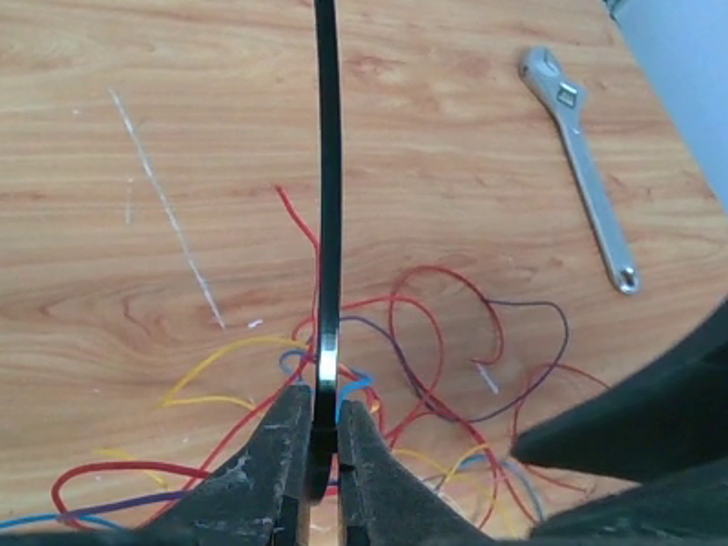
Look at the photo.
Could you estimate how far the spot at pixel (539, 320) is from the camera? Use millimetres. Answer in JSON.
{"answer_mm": 509}
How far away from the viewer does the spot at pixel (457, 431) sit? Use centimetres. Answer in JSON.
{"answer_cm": 42.7}
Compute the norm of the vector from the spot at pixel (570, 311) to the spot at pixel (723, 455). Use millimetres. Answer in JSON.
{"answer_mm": 259}
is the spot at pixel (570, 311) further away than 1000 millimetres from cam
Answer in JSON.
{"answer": false}
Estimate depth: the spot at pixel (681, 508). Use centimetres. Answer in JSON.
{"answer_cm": 23.6}
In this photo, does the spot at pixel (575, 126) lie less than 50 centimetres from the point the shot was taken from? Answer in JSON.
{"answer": false}
